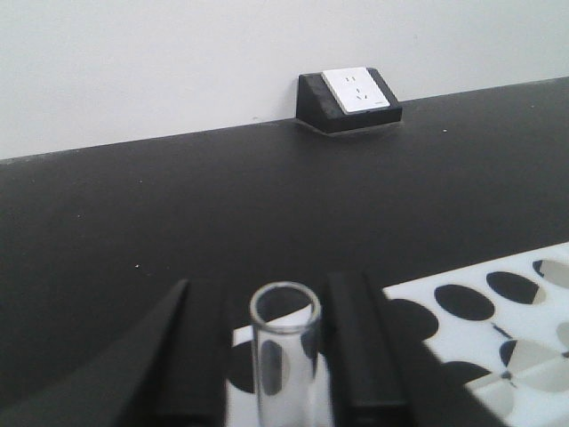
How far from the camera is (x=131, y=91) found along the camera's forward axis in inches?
22.29

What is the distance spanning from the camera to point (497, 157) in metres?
0.583

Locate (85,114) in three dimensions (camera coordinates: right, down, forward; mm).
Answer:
(-236, -99, 550)

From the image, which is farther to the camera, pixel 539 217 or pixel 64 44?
pixel 64 44

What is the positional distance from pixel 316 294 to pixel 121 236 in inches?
7.09

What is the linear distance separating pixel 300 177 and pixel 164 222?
0.173 meters

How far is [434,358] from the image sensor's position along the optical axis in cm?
8.0

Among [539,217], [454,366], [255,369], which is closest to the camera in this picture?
[255,369]

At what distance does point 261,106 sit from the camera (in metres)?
0.675

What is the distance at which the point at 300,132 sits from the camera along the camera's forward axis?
647 millimetres

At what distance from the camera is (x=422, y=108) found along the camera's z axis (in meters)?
0.779

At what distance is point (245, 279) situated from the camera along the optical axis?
33.9cm

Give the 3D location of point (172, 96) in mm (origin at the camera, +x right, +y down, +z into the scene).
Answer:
(-139, -132, 597)

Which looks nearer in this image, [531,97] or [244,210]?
[244,210]

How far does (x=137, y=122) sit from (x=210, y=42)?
0.145m

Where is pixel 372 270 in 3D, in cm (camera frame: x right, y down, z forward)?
(7.8, 6.2, 35.4)

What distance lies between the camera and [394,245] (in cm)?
38.8

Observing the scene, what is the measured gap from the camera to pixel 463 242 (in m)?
0.395

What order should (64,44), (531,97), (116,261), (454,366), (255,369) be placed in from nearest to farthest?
(255,369)
(454,366)
(116,261)
(64,44)
(531,97)

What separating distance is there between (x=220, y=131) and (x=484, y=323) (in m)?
0.520

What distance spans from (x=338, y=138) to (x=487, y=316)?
1.545 ft

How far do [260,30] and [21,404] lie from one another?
61.6 cm

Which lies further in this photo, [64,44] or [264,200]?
[64,44]
